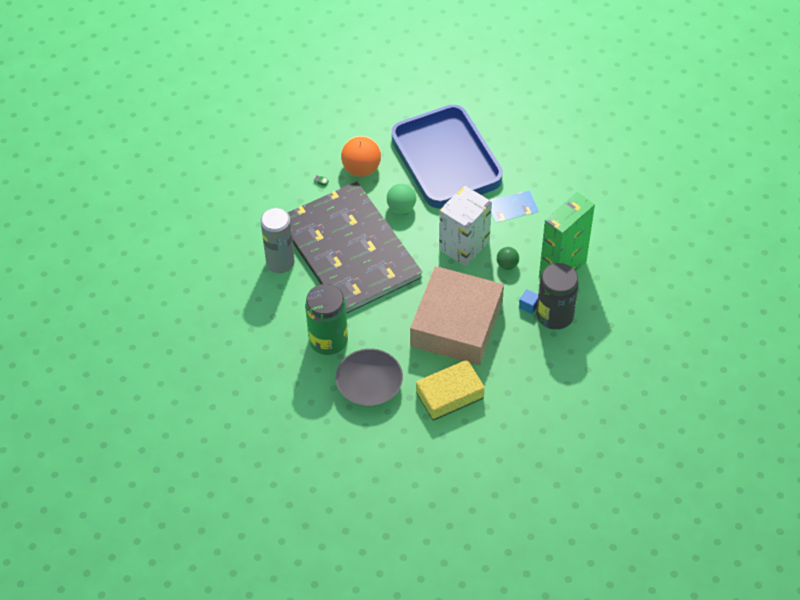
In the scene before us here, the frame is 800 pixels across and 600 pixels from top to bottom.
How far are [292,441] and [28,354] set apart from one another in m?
0.51

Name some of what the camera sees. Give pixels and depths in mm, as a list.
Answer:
- can [277, 240]: 2769 mm
- sponge [450, 390]: 2666 mm

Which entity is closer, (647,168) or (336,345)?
(336,345)

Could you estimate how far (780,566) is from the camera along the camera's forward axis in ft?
8.24

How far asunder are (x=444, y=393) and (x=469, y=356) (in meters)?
0.10

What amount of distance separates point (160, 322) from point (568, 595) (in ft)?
2.88

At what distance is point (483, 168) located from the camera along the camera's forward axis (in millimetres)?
2990

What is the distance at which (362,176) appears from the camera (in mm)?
2967

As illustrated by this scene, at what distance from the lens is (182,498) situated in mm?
2593

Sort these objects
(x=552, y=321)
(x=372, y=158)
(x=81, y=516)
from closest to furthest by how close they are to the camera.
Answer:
(x=81, y=516)
(x=552, y=321)
(x=372, y=158)

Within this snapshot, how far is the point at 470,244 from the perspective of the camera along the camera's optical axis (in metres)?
2.82

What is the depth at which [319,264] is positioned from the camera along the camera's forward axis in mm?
2846

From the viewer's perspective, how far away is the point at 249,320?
9.177 feet

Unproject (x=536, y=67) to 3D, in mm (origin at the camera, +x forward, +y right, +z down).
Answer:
(3144, 276, -470)

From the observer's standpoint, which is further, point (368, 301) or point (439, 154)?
point (439, 154)

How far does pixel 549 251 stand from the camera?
275.8cm

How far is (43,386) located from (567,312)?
36.53 inches

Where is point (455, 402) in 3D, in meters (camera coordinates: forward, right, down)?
(2.658, 0.095, 0.175)
